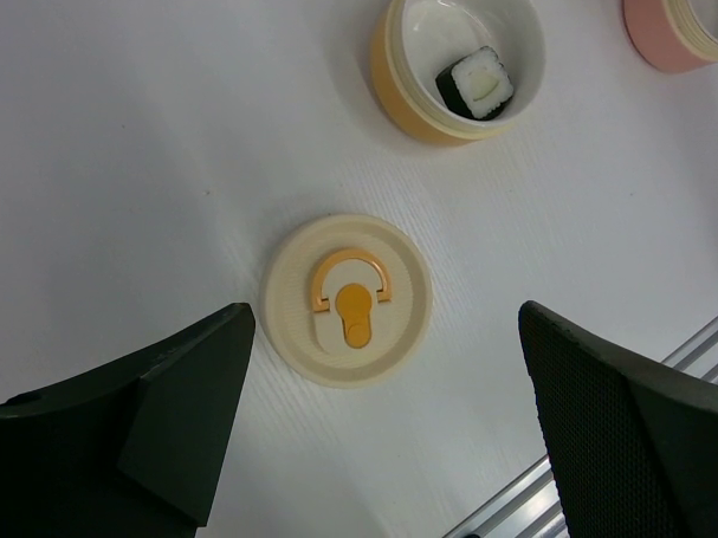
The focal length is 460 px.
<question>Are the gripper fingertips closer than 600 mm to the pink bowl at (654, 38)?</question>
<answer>yes</answer>
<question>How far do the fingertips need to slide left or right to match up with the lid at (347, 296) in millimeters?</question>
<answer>left: 22 mm</answer>
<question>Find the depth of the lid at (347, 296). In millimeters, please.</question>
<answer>around 300 mm</answer>
